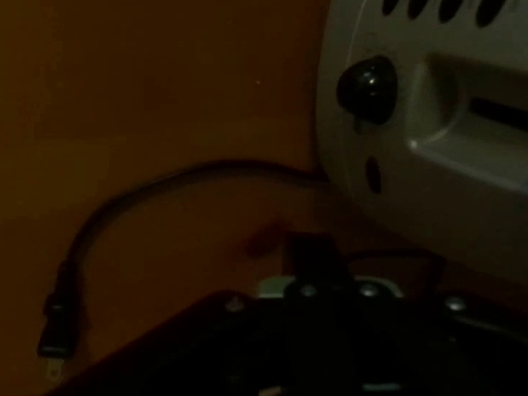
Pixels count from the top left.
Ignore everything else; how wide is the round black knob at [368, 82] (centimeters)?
2.2 centimeters

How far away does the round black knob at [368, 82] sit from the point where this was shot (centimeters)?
19.7 centimeters

